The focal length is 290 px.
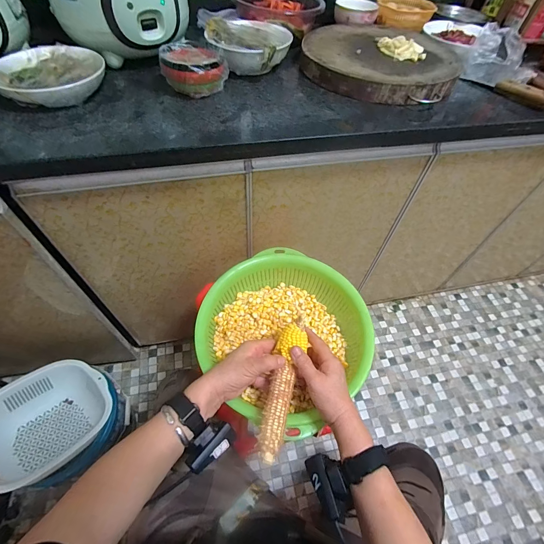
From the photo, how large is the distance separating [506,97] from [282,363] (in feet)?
2.426

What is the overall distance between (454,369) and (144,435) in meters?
1.118

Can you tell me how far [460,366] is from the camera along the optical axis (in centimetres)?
110.1

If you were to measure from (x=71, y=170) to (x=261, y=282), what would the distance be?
38.3 centimetres

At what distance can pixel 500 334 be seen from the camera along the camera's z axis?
1.184 metres

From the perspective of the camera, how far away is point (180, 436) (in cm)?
39.1

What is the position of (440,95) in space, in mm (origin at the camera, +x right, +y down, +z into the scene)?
(331, -348, 581)

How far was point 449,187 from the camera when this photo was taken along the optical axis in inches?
28.65

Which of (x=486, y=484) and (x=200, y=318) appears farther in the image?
(x=486, y=484)

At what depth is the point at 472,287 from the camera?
4.277 feet

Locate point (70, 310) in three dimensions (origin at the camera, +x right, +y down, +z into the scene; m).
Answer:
(-0.503, 0.096, 0.735)

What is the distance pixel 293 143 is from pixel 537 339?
132.2cm

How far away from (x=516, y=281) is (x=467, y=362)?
54.6 centimetres

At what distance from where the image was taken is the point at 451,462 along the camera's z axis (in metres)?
0.919

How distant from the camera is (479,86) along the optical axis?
0.670 metres

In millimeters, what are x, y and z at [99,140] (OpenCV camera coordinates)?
(-270, -206, 461)

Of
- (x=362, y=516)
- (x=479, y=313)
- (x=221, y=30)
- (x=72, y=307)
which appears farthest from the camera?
(x=479, y=313)

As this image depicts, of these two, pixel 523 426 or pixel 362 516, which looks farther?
pixel 523 426

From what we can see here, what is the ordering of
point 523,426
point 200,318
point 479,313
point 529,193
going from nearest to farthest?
point 200,318 < point 529,193 < point 523,426 < point 479,313

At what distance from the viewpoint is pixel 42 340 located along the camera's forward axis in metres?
0.859

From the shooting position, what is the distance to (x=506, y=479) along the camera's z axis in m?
0.898

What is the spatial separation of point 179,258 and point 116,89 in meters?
0.361
